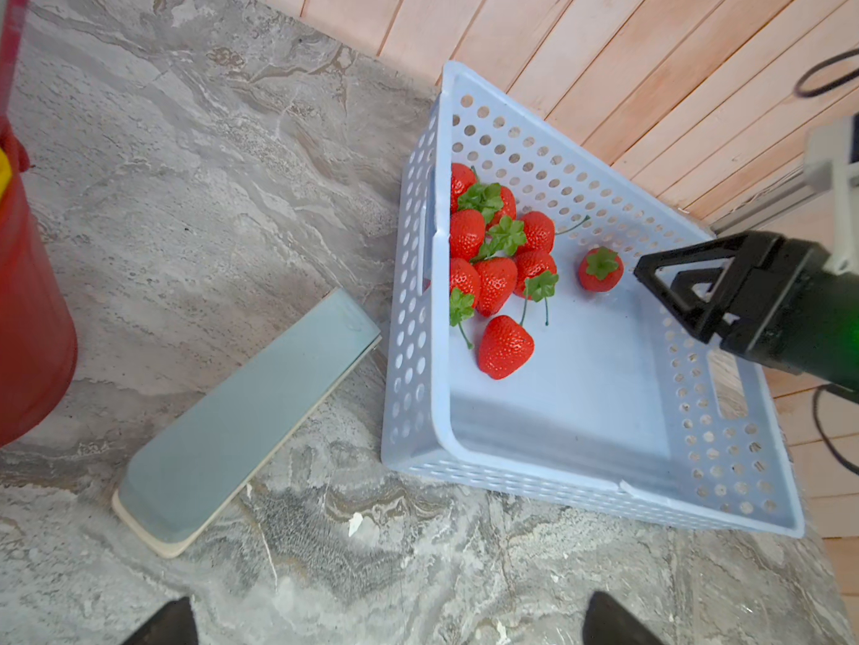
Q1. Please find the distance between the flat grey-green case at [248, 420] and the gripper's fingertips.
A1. about 3.8 inches

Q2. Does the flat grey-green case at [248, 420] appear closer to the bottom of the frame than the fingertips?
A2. no

